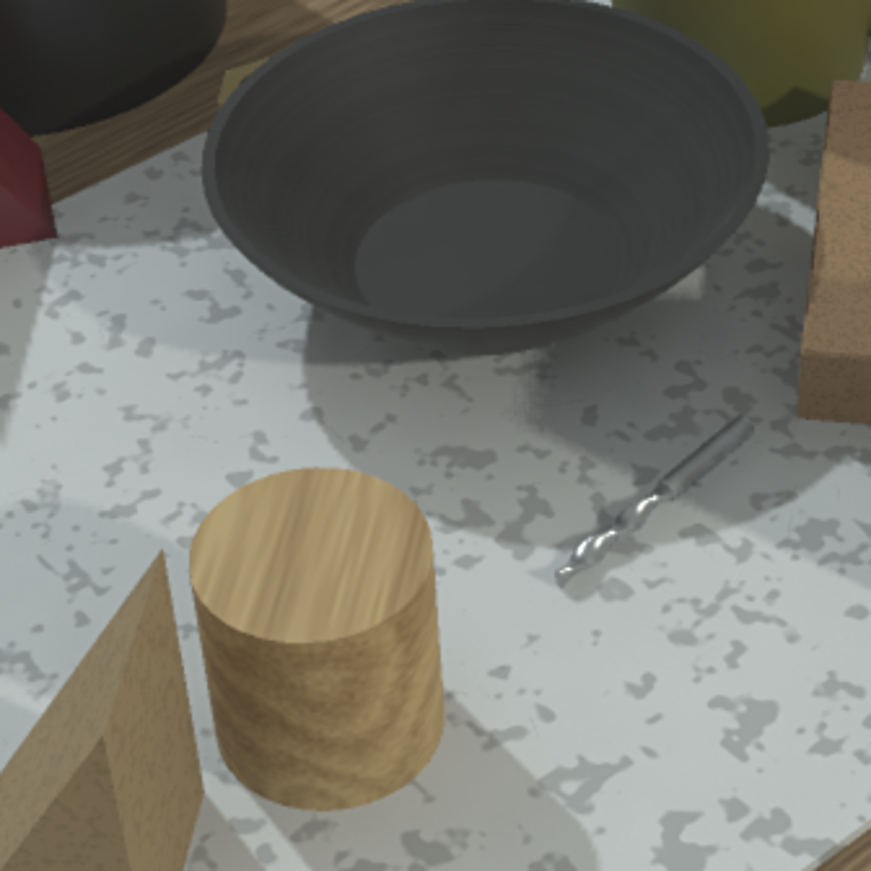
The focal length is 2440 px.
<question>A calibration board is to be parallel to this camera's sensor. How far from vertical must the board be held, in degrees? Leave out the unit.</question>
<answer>43</answer>
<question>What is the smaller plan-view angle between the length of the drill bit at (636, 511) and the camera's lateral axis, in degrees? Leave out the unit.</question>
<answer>47</answer>
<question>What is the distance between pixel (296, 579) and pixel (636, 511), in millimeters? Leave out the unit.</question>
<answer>101</answer>
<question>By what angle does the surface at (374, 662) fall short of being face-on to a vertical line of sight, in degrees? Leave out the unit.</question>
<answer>90</answer>
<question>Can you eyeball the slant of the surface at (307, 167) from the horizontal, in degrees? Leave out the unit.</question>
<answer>46</answer>
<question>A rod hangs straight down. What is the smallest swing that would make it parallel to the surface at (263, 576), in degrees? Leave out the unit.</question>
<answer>90</answer>
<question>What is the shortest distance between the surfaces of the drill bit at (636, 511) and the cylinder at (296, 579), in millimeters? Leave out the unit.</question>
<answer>36</answer>
